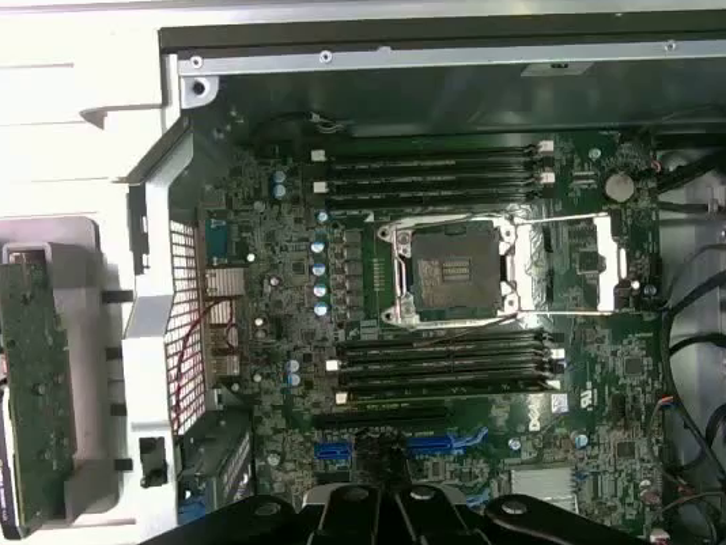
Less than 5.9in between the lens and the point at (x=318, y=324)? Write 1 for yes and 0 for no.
0
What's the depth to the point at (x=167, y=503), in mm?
206mm
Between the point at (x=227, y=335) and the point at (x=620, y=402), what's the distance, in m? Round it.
0.27m
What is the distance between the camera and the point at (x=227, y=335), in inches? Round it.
13in
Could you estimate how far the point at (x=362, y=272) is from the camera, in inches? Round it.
14in
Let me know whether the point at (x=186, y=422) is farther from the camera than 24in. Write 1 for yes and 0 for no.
0
